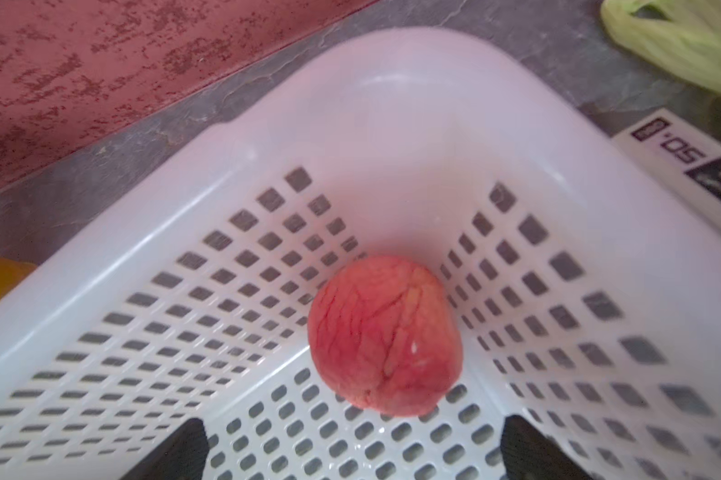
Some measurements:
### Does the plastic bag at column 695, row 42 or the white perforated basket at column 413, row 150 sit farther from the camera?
The plastic bag

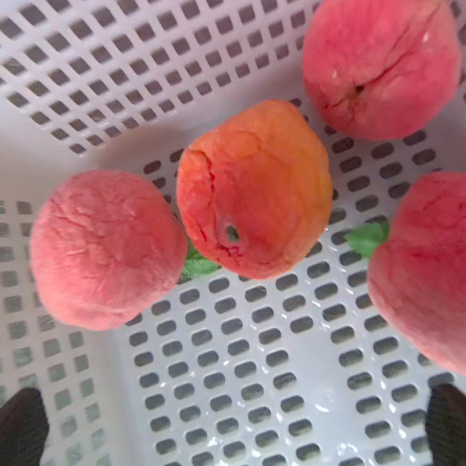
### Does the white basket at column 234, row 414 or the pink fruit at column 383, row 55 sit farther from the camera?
The white basket

